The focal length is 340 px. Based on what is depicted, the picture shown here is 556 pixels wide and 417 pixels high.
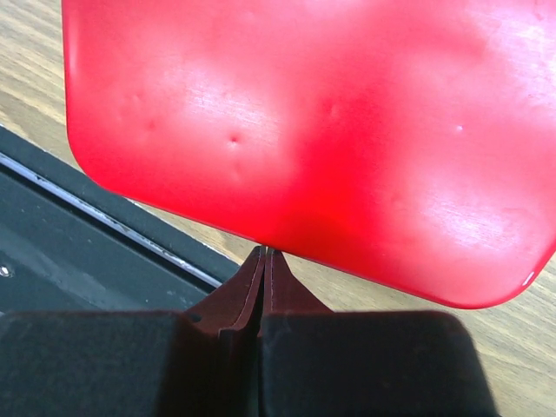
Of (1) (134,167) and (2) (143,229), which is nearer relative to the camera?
(1) (134,167)

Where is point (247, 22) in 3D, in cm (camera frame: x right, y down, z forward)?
(-1.0, -5.7, 10.3)

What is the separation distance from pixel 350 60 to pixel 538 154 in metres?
0.063

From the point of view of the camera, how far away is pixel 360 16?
97mm

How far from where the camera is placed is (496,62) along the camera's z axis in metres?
0.096

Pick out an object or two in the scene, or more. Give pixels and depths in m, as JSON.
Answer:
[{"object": "red box", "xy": [313, 130], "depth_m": 0.110}]

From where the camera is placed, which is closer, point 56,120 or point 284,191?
point 284,191

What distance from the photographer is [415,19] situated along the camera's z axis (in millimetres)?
95

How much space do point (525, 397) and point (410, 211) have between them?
18.1cm

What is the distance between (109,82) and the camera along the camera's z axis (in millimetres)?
120

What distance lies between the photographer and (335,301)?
0.211 m

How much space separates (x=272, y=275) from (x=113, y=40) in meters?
0.096

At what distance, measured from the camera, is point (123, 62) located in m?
0.116

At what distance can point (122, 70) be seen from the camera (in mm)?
117

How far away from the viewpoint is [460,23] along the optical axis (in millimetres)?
94

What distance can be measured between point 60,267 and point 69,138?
0.529 ft

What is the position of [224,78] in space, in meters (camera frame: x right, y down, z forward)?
(-0.018, -0.042, 0.110)
